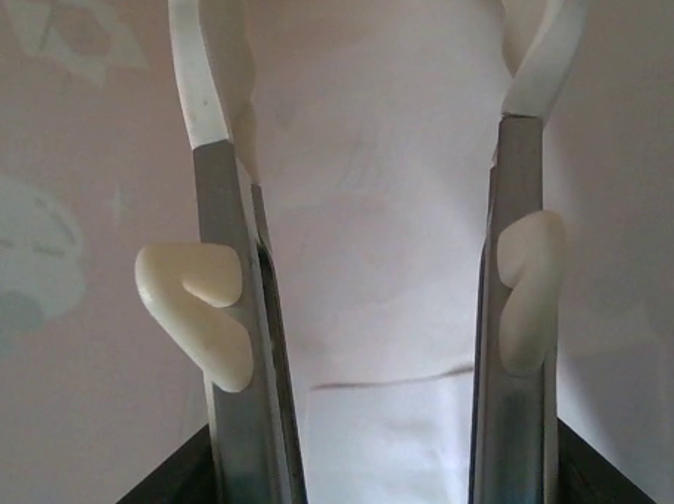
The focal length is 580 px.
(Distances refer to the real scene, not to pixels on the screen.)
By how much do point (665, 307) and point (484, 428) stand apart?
0.091 m

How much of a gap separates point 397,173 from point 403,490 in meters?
0.105

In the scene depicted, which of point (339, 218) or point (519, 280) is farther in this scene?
point (339, 218)

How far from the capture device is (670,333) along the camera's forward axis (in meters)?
0.137

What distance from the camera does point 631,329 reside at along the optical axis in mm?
143

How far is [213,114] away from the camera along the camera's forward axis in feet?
0.304

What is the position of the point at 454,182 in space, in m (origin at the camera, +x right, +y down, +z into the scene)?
(0.037, -0.022, 0.179)

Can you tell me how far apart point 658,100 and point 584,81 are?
20 mm

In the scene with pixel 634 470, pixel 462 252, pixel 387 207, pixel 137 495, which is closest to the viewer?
pixel 137 495

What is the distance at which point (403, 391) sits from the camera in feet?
0.625

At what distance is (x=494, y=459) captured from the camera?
0.071m

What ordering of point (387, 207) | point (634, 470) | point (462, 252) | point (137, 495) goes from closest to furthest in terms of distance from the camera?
point (137, 495) → point (634, 470) → point (462, 252) → point (387, 207)

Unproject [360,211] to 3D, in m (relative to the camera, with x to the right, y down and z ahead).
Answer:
(0.009, -0.014, 0.205)

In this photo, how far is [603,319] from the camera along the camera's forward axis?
0.486 feet

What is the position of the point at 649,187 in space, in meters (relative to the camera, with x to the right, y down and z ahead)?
(0.079, -0.016, 0.141)

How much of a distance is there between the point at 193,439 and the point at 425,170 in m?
0.123

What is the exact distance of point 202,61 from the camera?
0.308 feet

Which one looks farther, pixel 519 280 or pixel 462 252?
pixel 462 252

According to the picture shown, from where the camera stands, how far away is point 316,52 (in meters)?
0.221

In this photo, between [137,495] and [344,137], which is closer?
[137,495]

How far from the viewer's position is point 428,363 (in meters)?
0.184

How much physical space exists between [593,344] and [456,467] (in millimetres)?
59

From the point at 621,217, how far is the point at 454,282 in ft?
0.174
